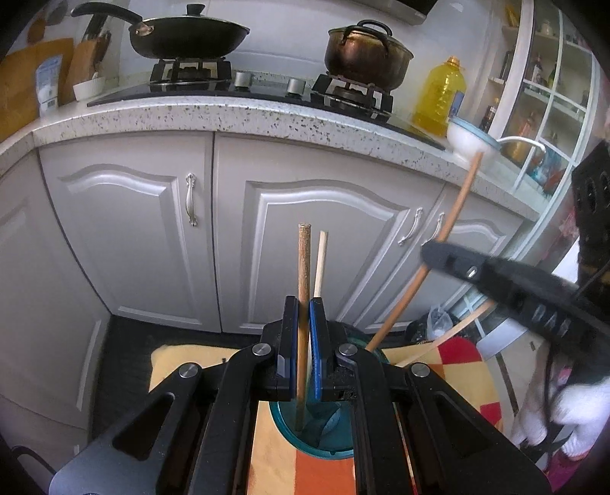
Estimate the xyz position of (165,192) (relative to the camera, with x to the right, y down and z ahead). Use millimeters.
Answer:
(-249, -103, 367)

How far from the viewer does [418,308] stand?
0.77 m

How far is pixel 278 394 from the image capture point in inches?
2.66

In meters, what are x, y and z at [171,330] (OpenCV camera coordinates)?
(-0.480, 0.298, 0.728)

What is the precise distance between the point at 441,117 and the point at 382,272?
64.8 cm

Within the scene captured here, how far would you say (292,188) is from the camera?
40.3 cm

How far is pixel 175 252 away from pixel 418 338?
0.83 meters

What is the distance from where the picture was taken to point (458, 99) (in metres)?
0.58

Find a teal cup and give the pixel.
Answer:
(305,438)

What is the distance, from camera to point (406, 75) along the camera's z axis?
0.68m

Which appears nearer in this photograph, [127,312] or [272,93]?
[272,93]

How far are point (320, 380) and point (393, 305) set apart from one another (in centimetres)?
74.0

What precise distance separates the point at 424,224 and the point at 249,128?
0.42m

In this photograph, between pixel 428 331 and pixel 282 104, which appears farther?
pixel 428 331

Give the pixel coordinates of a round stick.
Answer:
(304,267)

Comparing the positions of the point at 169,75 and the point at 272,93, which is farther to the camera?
the point at 169,75

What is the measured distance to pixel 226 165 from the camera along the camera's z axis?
13.93 inches

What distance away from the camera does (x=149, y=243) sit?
44.7 centimetres

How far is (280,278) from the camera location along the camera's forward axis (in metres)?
0.57
